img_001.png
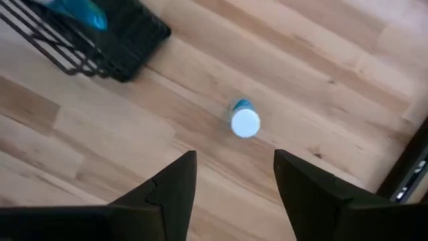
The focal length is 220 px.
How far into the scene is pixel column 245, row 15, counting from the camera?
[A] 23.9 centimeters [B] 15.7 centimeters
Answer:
A
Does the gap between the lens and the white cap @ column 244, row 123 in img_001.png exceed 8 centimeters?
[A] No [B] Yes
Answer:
B
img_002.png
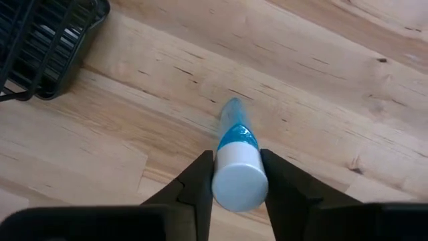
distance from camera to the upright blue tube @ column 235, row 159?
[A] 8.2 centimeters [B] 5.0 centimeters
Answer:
A
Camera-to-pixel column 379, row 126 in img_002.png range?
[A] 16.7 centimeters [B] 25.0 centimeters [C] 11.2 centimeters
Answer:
A
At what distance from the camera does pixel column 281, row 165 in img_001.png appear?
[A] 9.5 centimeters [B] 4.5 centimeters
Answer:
A
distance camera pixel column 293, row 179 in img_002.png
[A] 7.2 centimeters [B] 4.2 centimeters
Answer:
A
